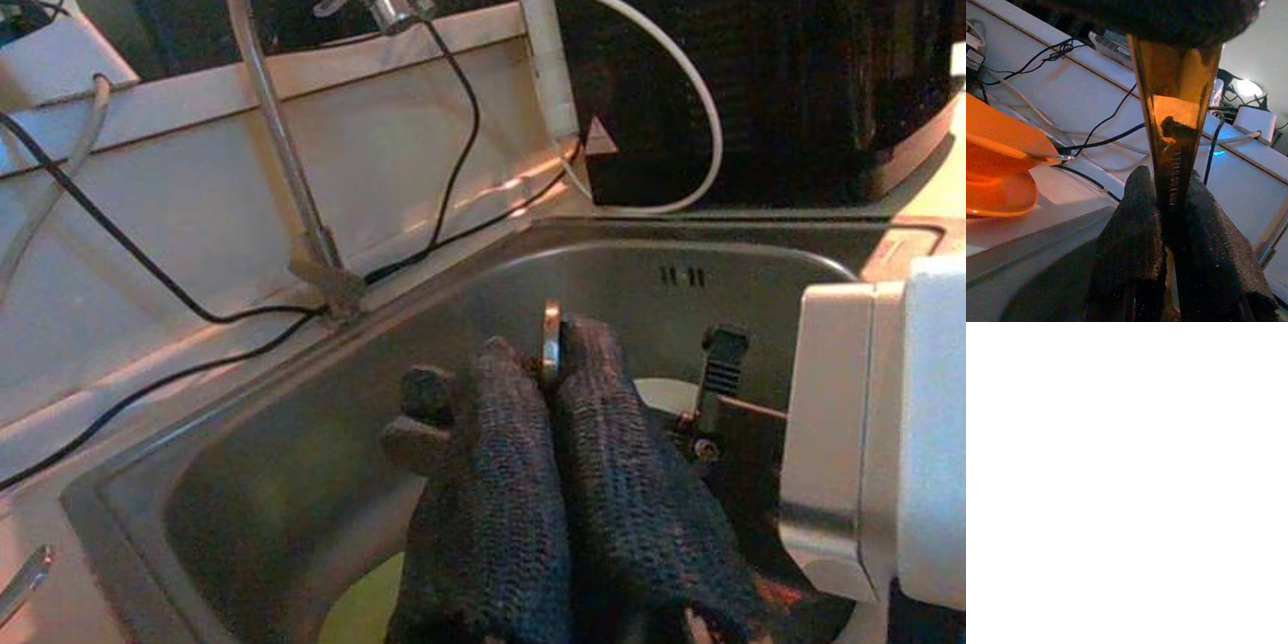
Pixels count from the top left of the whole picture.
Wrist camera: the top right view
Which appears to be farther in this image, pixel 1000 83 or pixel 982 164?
pixel 1000 83

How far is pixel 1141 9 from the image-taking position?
0.145 ft

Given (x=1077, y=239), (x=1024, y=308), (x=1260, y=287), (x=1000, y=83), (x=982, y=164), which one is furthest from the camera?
(x=1000, y=83)

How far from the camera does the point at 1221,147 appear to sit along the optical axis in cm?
47.8

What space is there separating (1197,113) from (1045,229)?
26.6 cm

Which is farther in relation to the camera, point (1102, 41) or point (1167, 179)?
point (1102, 41)

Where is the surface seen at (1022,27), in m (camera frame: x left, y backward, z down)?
(0.232, -0.605, -0.296)

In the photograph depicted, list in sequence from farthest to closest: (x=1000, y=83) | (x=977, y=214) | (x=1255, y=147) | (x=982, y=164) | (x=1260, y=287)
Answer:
(x=1000, y=83)
(x=1255, y=147)
(x=982, y=164)
(x=977, y=214)
(x=1260, y=287)

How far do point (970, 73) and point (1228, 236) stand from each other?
660 millimetres

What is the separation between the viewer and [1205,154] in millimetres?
482

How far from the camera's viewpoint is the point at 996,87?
0.612m

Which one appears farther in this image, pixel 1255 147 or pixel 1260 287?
pixel 1255 147

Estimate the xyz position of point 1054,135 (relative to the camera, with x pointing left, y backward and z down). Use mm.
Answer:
(150, -566, -54)

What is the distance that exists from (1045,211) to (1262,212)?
1.196 ft

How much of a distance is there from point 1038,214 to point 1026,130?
0.418ft

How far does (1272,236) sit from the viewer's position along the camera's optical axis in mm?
423

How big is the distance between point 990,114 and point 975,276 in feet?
0.809

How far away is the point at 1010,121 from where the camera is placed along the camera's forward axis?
1.239 ft

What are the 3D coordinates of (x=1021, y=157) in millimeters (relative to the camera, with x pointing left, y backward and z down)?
(93, -244, -3)

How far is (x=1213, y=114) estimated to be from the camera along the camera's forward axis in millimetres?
494

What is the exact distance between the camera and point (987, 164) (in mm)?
250

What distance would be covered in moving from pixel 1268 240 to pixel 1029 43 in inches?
24.39

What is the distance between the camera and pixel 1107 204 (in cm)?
48.5
